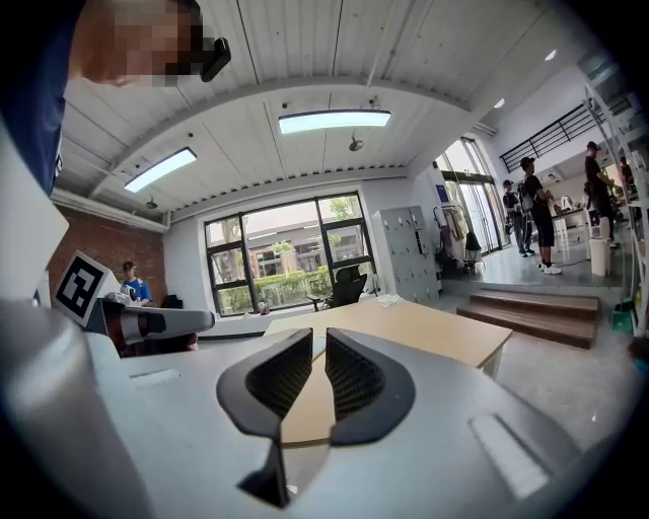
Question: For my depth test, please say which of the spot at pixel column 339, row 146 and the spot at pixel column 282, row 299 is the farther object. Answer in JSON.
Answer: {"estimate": "spot at pixel column 282, row 299"}

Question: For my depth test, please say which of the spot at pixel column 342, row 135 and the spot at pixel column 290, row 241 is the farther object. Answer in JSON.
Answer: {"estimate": "spot at pixel column 290, row 241"}

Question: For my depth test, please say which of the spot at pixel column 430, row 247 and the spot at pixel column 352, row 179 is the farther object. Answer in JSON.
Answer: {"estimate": "spot at pixel column 352, row 179"}

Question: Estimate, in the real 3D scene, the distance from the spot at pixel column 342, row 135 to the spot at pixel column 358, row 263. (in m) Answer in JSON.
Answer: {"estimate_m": 2.21}

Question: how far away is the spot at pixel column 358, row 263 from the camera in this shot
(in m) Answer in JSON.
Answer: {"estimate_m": 2.97}

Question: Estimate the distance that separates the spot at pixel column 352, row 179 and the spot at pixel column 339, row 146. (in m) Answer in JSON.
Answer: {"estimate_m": 0.79}

